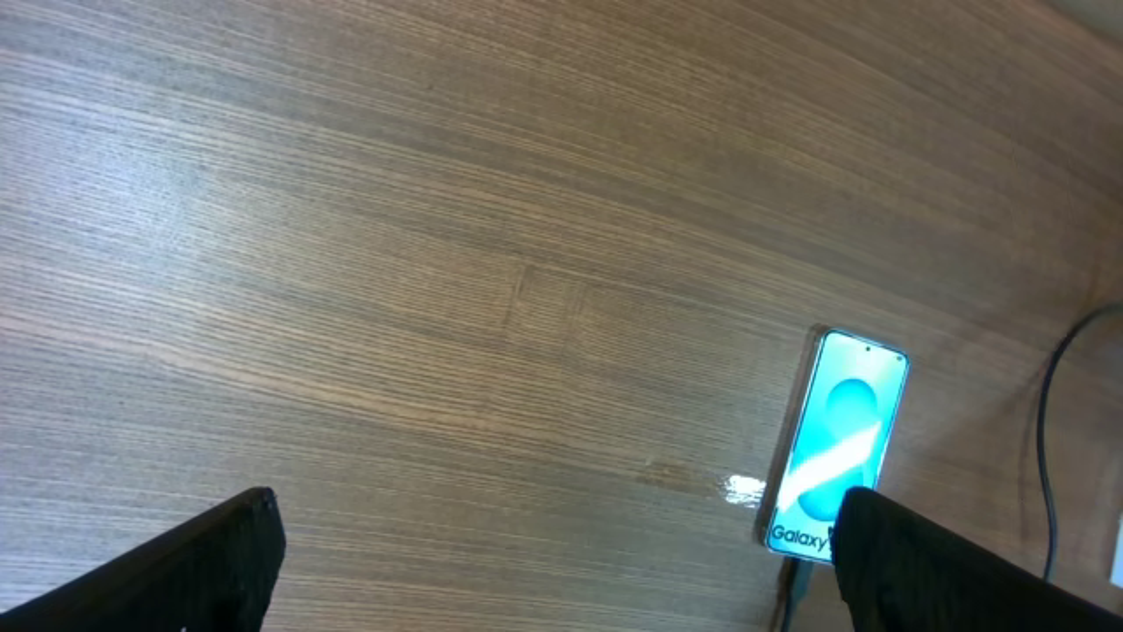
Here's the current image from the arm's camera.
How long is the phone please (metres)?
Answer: 0.145
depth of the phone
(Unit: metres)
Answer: 0.367
